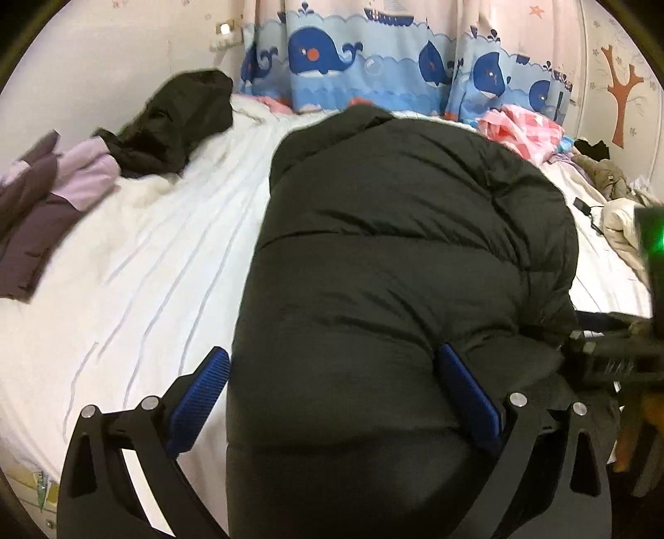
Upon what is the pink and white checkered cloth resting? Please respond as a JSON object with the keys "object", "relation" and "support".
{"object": "pink and white checkered cloth", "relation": "on", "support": "bed"}
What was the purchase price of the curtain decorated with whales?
Cannot be determined from the photo.
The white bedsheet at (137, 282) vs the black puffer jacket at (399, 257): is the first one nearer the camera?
No.
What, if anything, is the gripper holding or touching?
The gripper is touching a black, padded puffer garment.
